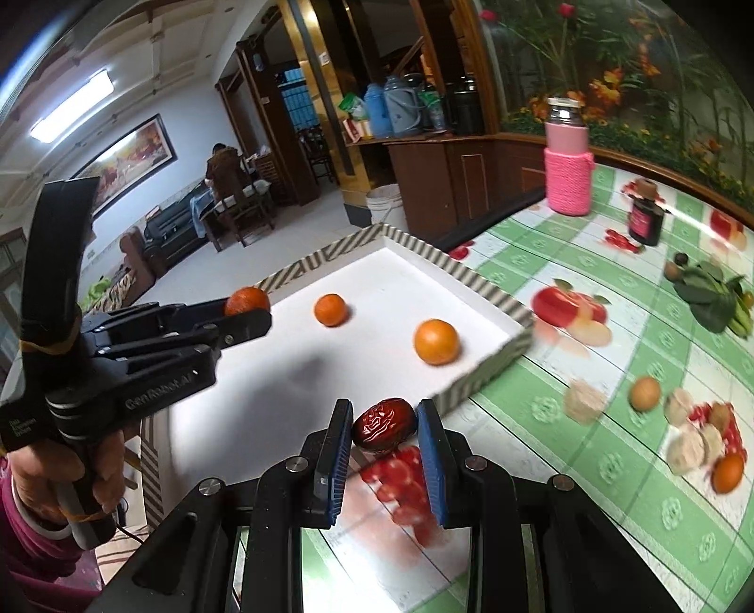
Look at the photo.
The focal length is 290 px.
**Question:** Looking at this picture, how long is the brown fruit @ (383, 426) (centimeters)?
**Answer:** It's 2.7 cm long.

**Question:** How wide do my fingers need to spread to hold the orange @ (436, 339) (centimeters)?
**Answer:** Close to 3.3 cm.

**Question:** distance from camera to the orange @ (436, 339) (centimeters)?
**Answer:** 20.6 cm, roughly.

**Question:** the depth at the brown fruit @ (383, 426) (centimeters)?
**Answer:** 11.0 cm or so.

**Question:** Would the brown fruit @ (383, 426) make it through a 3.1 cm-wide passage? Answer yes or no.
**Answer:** Yes

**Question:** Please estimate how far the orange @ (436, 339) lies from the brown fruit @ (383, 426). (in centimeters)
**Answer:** About 10.8 cm, straight-line.

